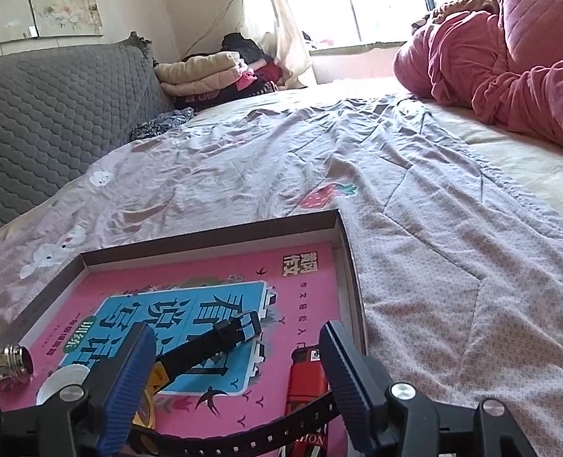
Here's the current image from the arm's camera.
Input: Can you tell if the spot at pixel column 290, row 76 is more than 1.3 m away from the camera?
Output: Yes
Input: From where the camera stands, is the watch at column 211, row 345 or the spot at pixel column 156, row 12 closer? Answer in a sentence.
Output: The watch at column 211, row 345 and the spot at pixel column 156, row 12 differ in depth, and the closer of them is the watch at column 211, row 345.
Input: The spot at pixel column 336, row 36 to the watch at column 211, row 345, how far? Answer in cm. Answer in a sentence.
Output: The straight-line distance between the spot at pixel column 336, row 36 and the watch at column 211, row 345 is 354.1 cm.
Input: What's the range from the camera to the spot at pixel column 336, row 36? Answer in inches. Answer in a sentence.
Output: The spot at pixel column 336, row 36 lies at roughly 117.5 in from the camera.
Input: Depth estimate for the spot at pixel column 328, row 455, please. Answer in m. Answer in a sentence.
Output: The camera is separated from the spot at pixel column 328, row 455 by 0.124 m.
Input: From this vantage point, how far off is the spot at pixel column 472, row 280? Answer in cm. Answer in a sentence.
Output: The distance from the camera to the spot at pixel column 472, row 280 is 22.0 cm.
